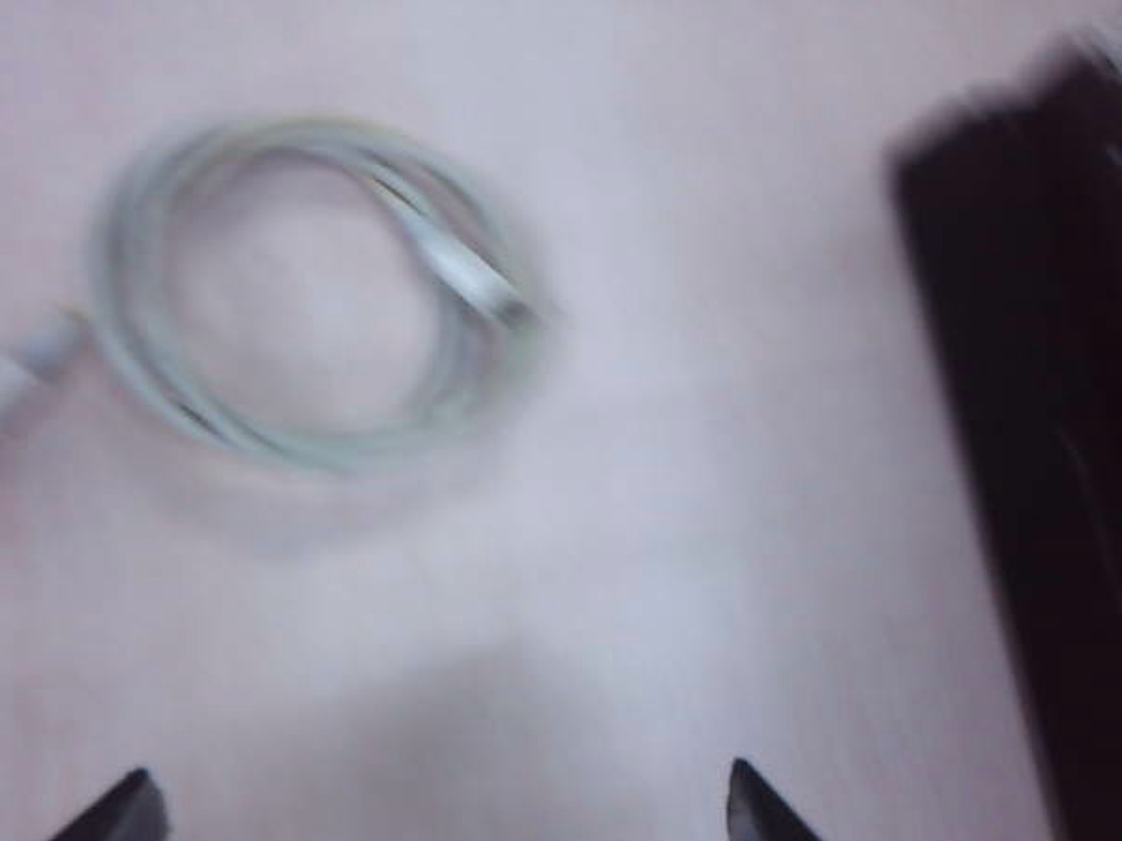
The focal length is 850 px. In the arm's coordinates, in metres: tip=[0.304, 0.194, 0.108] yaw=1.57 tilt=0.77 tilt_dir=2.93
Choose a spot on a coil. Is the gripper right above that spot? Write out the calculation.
Coil: pixel (308, 289)
Spot straight below the gripper: (417, 708)
Error right in the image ~ -0.027 m
Error up in the image ~ 0.084 m
Image right, in the arm's axes = (cos(yaw), sin(yaw)) = (cos(1.57), sin(1.57)) = (0.001, 1.000)
Image up, in the arm's axes = (-sin(yaw), cos(yaw)) = (-1.000, 0.001)
Move = error right * image right + error up * image up = -0.027 * (0.001, 1.000) + 0.084 * (-1.000, 0.001) = (-0.084, -0.027) m
Goal = tip + move = (0.304, 0.194) + (-0.084, -0.027) = (0.220, 0.167) m
Distance to move = sqrt((-0.084)**2 + (-0.027)**2) = 0.088 m
Lined up (within 0.02 m)? 0.088 >= 0.02, so no
